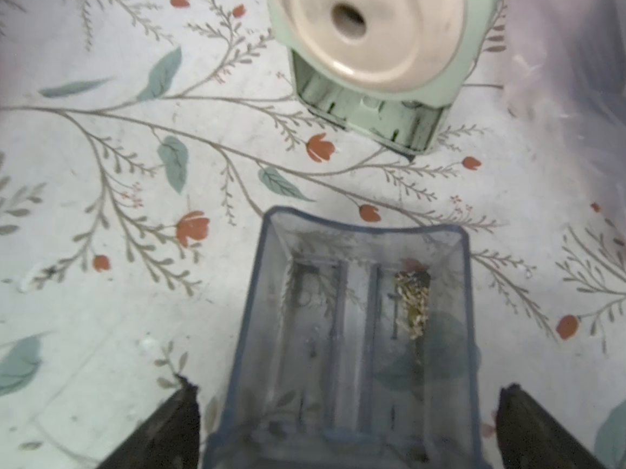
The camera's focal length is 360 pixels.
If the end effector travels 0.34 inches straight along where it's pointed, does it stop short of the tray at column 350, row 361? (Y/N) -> Y
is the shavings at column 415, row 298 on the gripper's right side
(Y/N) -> Y
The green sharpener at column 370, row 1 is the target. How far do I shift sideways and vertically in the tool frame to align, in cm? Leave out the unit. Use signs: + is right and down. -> [0.3, -9.0]
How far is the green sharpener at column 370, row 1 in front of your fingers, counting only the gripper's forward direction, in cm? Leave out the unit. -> 2.3
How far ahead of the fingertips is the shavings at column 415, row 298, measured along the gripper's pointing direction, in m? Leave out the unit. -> 0.034
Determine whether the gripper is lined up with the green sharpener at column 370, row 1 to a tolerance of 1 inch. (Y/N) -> N
